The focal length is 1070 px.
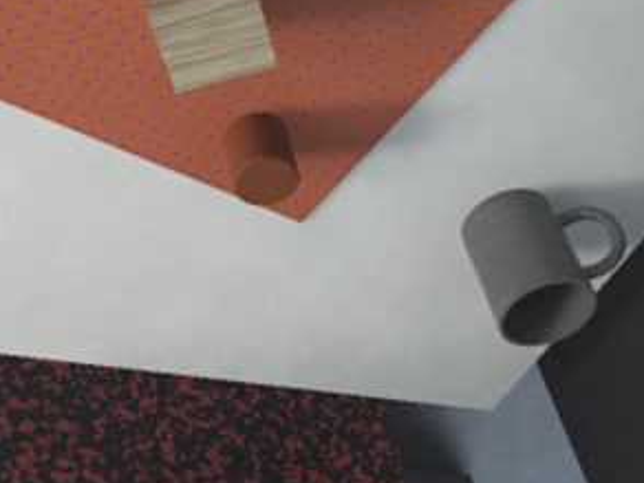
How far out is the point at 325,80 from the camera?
65.3 cm

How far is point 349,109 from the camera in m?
0.674

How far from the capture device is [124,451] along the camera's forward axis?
0.980 m

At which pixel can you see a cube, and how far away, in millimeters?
[204, 7], 532 millimeters

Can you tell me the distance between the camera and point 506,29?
2.151 ft

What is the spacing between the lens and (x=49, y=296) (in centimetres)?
74.8

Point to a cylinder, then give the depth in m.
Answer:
(261, 159), 0.631 m

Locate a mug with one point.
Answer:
(534, 256)

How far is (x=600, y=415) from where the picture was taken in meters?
0.980

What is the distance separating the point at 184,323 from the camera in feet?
2.618

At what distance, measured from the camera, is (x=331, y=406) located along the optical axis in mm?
1132

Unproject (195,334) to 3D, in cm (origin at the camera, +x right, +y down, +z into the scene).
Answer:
(-9.5, 6.9, 81.0)

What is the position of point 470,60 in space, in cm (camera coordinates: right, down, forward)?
(9.4, -11.4, 66.8)
